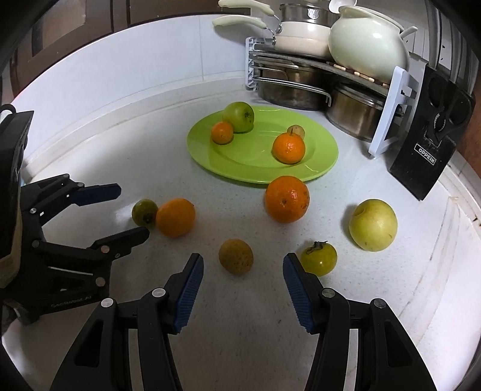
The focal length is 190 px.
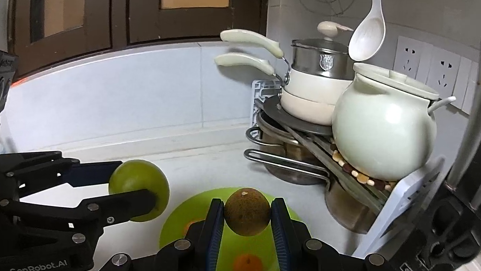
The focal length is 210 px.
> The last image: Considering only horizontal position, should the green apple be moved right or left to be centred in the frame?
Right.
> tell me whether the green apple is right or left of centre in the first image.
Right.
